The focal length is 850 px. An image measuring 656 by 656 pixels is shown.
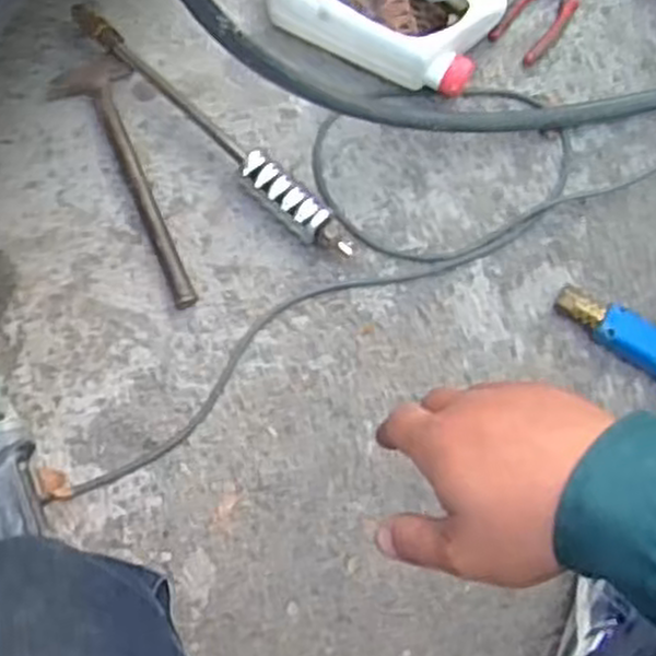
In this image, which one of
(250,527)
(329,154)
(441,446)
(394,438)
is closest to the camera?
(441,446)

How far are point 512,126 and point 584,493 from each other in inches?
22.92

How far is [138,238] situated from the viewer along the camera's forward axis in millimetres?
869

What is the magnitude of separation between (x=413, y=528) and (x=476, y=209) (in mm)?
506

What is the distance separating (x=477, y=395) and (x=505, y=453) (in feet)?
0.167

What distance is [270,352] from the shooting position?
0.844 meters

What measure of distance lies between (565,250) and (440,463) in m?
0.513

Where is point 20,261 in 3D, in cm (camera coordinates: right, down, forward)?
(-31.1, -7.0, 87.6)

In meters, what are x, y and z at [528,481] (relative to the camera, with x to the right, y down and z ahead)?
(0.086, 0.063, 0.379)

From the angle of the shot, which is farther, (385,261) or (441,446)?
(385,261)

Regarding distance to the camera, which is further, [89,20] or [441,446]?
[89,20]

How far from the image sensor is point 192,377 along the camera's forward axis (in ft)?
2.758

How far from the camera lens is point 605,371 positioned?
33.03 inches

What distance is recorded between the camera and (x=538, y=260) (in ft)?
2.833

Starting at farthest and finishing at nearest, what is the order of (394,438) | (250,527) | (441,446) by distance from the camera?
(250,527) → (394,438) → (441,446)

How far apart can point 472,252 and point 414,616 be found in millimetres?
337

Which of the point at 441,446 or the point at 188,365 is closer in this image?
the point at 441,446

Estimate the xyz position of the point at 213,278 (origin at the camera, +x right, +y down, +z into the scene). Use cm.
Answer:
(-11.3, -5.3, 85.9)

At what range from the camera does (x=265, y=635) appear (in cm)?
79.5

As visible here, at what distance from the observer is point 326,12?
827mm

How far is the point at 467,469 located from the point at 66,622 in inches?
12.82

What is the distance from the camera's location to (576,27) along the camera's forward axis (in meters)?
0.918

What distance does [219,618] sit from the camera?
31.41 inches
